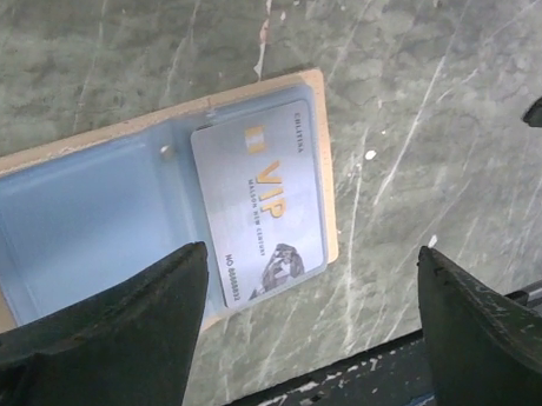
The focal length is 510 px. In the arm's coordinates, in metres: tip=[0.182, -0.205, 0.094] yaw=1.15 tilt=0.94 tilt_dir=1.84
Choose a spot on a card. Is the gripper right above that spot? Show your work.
Card: at (255, 151)
Going straight down, the gripper lands at: (176, 193)
Error right in the picture: about 0.034 m
Error up in the picture: about 0.012 m
Picture right, in the arm's axes = (cos(yaw), sin(yaw)) = (cos(1.15), sin(1.15)) = (0.408, 0.913)
Picture up, in the arm's axes = (-sin(yaw), cos(yaw)) = (-0.913, 0.408)
Move = error right * picture right + error up * picture up = 0.034 * (0.408, 0.913) + 0.012 * (-0.913, 0.408) = (0.003, 0.036) m
New position = tip + move = (0.182, -0.205) + (0.003, 0.036) = (0.185, -0.169) m
Distance to move = sqrt(0.003^2 + 0.036^2) = 0.036 m
Lined up (within 0.02 m)? 0.036 >= 0.02, so no
